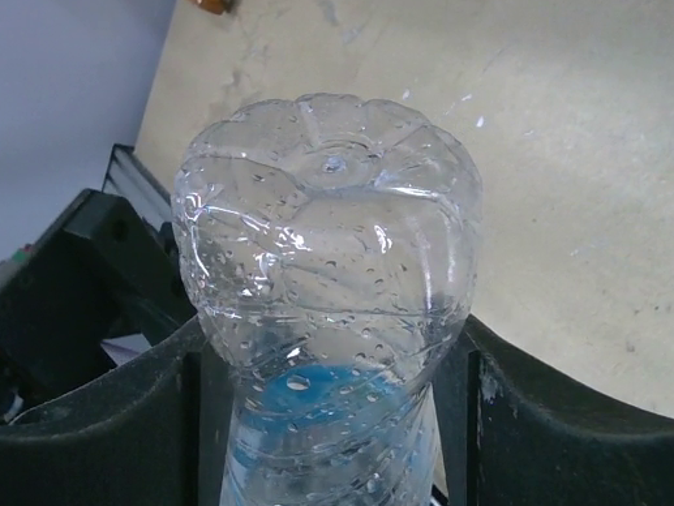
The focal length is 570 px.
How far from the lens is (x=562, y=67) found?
0.34 meters

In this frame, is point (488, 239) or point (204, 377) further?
point (488, 239)

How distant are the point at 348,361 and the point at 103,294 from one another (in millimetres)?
129

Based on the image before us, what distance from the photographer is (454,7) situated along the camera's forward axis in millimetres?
393

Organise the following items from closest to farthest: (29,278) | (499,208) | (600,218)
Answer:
1. (29,278)
2. (600,218)
3. (499,208)

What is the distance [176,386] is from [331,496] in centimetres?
5.4

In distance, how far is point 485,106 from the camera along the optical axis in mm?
373

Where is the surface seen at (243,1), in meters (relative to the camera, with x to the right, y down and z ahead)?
(-0.098, -0.262, 0.581)

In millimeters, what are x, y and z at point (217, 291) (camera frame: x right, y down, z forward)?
(-24, 8, 114)

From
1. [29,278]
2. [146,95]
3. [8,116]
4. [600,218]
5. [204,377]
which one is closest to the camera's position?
[204,377]

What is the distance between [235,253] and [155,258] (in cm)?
10.5

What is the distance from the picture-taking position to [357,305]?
0.369 ft

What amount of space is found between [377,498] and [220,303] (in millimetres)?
56

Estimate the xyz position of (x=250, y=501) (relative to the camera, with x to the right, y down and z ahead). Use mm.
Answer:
(-20, 56, 128)

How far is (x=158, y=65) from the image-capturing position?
714 millimetres

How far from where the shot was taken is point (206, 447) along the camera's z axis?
10.4cm

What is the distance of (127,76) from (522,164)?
580 mm

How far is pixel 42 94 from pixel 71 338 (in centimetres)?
60.6

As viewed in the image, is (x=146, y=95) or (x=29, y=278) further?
(x=146, y=95)

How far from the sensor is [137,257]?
0.652 feet

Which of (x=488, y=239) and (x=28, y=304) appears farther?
(x=488, y=239)

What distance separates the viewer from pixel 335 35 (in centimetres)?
48.1

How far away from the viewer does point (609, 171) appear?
0.32 meters
